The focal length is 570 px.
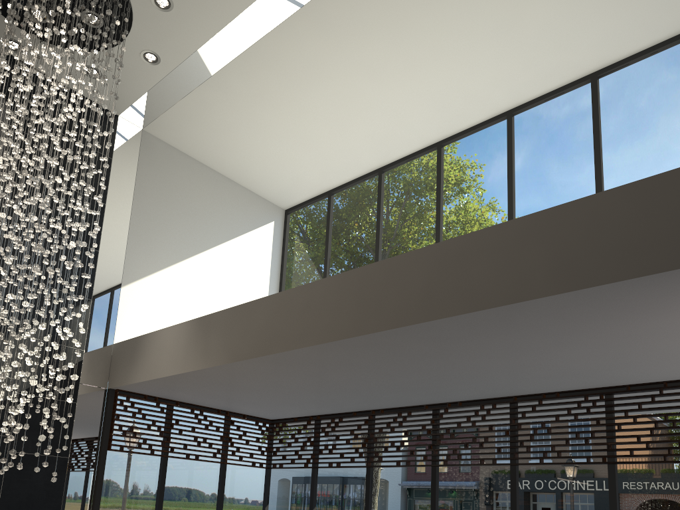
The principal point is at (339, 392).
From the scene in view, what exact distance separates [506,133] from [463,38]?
3.91 feet

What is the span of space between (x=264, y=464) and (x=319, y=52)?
15.6ft

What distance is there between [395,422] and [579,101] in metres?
3.69

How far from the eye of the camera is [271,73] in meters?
5.78

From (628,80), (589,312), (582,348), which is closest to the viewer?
(589,312)

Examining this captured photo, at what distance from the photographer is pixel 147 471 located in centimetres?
637

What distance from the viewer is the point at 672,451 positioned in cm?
453

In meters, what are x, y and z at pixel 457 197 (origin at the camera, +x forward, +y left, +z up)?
(6.40, -1.32, 2.18)

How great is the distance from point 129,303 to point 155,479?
1.99 m

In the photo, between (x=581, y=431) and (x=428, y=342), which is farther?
(x=581, y=431)

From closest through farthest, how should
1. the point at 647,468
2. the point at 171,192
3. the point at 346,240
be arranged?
1. the point at 647,468
2. the point at 171,192
3. the point at 346,240

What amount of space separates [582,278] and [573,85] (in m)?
3.88

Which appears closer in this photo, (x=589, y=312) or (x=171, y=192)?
(x=589, y=312)

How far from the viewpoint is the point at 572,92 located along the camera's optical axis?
5.69m

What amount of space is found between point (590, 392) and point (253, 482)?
169 inches

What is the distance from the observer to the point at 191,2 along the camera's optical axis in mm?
5009

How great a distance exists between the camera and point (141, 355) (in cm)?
576

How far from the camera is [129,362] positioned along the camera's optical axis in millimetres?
5909

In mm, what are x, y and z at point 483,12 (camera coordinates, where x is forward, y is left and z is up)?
(4965, -1247, 3292)

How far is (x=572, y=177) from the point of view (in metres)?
5.53

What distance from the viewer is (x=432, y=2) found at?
4889 millimetres

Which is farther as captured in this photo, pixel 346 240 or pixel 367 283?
pixel 346 240

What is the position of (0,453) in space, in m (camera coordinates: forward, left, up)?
(4.23, 2.51, -0.45)
